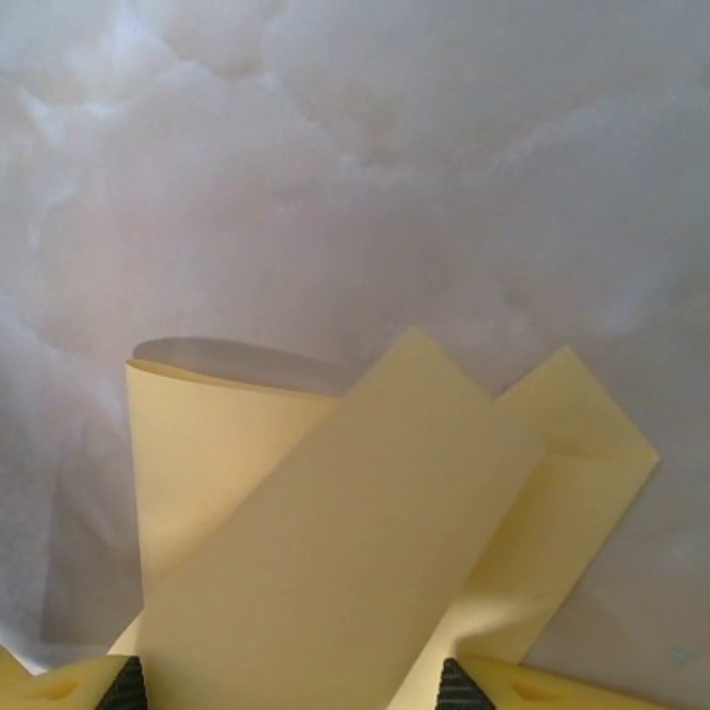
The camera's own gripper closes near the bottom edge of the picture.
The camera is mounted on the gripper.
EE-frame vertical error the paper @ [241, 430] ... up: 27 mm
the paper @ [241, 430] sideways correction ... left: 8 mm
